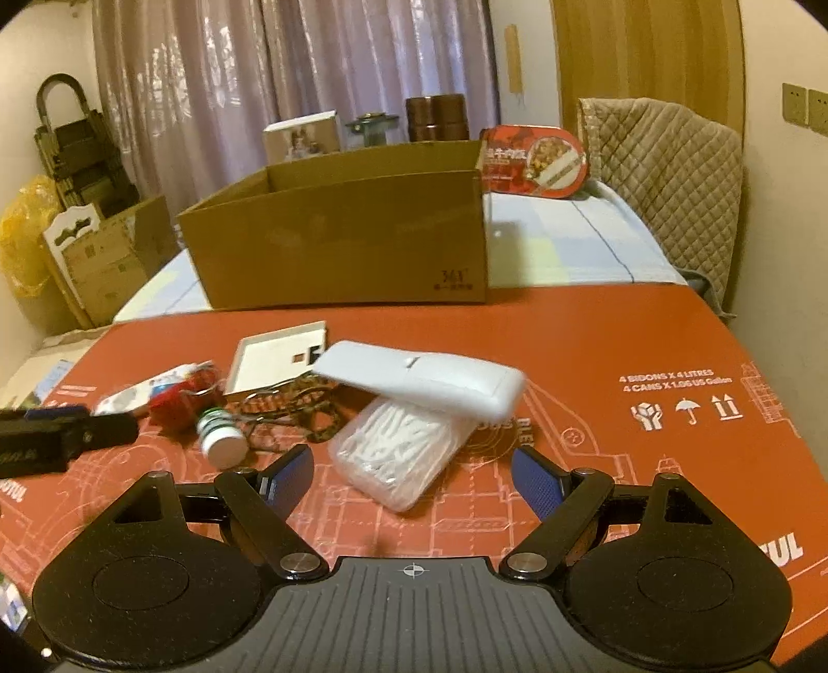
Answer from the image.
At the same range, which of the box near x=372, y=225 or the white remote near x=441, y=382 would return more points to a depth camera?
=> the box
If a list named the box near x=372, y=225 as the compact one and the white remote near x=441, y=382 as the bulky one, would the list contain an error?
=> yes
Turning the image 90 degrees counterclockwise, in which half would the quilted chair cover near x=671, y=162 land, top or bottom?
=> top
